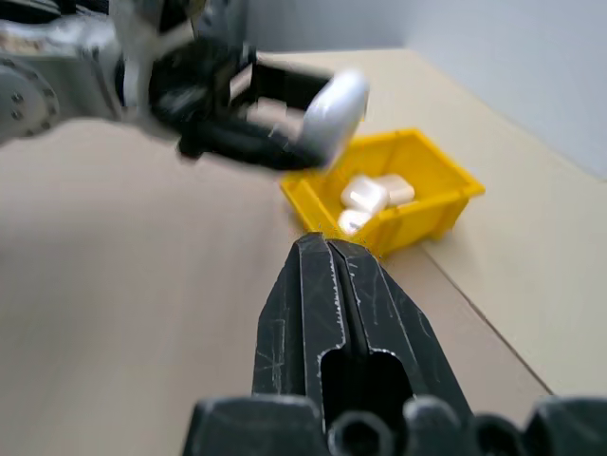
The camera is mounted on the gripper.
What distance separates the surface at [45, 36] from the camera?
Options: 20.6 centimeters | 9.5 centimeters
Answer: 20.6 centimeters
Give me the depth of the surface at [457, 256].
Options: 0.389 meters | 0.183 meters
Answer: 0.389 meters
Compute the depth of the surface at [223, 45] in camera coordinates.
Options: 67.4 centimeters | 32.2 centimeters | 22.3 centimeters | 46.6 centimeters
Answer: 22.3 centimeters
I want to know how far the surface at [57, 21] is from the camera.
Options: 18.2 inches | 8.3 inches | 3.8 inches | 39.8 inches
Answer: 8.3 inches
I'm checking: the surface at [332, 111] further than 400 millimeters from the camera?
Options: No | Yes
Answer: No
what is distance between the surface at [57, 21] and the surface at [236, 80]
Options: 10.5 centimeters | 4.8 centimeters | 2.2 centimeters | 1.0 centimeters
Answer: 10.5 centimeters
